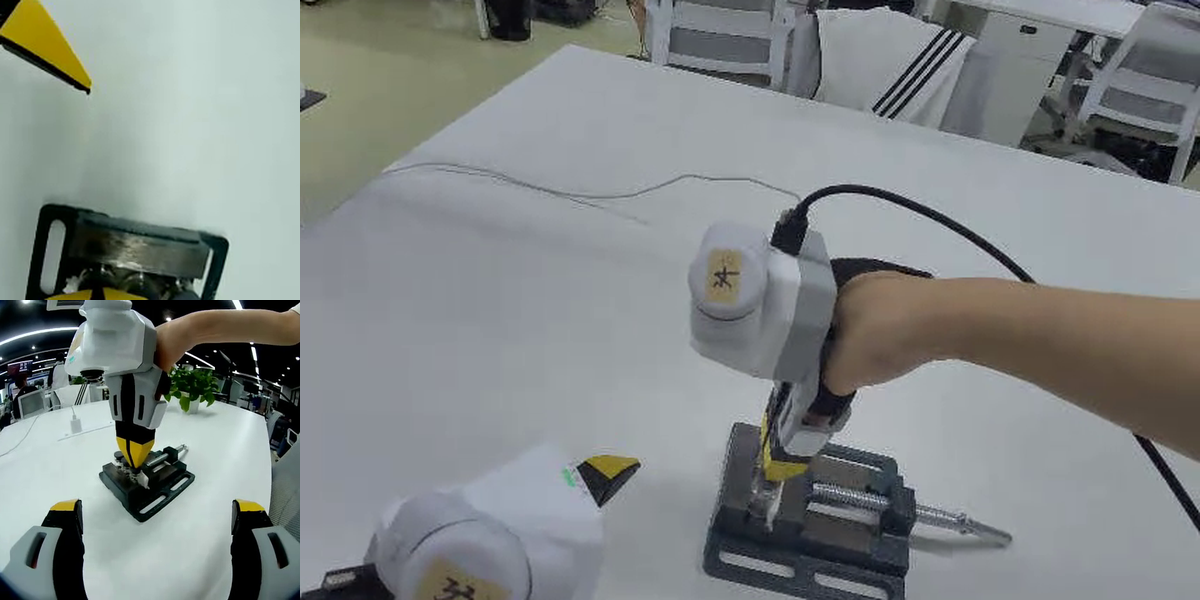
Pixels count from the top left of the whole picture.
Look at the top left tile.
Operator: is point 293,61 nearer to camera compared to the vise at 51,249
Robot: No.
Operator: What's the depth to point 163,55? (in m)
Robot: 0.203 m.
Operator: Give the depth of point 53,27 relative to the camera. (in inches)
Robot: 3.7 in.
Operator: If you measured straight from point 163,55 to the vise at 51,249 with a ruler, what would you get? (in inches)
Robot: 6.6 in.
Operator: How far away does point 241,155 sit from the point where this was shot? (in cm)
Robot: 20.0 cm.
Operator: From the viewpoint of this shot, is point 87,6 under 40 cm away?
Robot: Yes.
